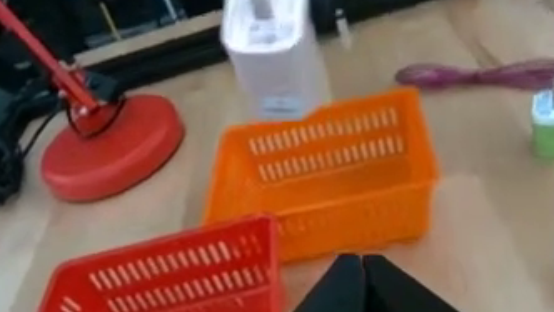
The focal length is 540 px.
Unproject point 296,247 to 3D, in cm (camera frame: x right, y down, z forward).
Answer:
(1.3, 6.1, 35.4)

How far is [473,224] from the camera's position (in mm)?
351

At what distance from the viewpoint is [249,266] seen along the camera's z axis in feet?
1.150

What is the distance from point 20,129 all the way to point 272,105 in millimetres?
571

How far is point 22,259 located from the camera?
47.9cm

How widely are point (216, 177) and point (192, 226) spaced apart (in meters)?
0.077

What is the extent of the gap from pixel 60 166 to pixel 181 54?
0.223 m

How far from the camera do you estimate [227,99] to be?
1.954 feet

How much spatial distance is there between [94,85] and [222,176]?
0.262 m

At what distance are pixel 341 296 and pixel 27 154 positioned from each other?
0.627 meters

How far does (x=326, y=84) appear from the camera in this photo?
55.5cm

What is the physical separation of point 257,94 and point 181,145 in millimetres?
362

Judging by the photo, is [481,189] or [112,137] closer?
[481,189]

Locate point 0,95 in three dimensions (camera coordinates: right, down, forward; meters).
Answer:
(-1.504, -0.324, 3.068)

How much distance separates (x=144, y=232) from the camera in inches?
17.97

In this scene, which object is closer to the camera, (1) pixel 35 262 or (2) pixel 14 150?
(1) pixel 35 262

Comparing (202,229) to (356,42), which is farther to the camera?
(356,42)

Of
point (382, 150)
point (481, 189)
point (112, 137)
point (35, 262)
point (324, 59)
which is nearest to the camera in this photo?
point (481, 189)

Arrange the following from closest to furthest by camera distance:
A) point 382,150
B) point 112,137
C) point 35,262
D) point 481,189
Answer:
point 481,189 < point 382,150 < point 35,262 < point 112,137

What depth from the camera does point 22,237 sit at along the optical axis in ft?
1.658

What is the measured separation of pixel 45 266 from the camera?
0.462m

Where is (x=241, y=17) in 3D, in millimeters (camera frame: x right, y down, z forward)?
(-12, -47, 190)

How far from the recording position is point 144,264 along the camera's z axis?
1.158ft
